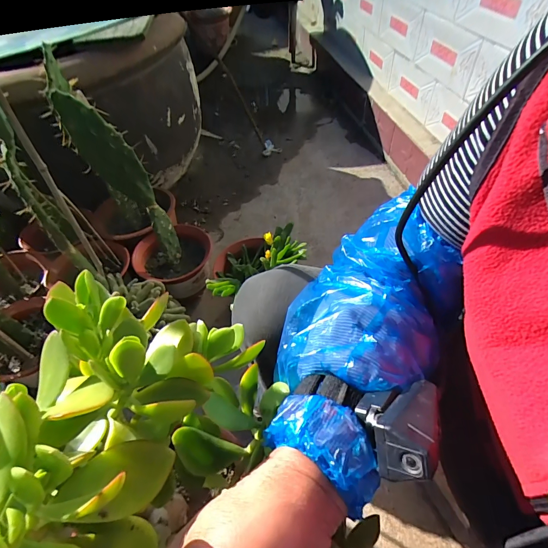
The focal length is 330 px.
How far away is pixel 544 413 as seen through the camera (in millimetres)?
179

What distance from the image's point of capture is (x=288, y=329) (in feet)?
0.965

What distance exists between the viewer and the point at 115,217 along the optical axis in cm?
94.1

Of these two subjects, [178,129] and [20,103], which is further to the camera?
[178,129]

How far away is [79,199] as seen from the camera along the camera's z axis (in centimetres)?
88.7

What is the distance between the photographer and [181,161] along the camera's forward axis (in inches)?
44.18

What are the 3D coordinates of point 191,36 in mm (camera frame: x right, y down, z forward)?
(-394, -1131, 1587)

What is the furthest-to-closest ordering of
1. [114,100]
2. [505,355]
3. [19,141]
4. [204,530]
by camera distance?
[114,100] → [19,141] → [505,355] → [204,530]

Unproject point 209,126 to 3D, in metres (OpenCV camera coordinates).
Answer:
(-0.318, -0.728, 1.646)

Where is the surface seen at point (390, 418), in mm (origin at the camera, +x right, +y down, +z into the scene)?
(67, 84, 193)

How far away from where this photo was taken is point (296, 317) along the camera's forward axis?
0.961ft

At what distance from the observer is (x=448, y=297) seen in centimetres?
25.8

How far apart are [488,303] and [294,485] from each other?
5.97 inches

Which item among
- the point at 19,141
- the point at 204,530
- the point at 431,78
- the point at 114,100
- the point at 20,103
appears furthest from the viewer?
the point at 431,78

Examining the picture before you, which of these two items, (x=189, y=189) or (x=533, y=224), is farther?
(x=189, y=189)

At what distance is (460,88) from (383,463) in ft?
3.484

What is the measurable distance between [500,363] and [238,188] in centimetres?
110.7

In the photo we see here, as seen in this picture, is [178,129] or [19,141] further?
[178,129]

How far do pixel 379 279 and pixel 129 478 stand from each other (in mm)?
223

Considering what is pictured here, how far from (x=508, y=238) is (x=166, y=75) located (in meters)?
0.991

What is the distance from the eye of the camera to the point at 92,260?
2.330 ft

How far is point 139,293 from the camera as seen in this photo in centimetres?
66.8
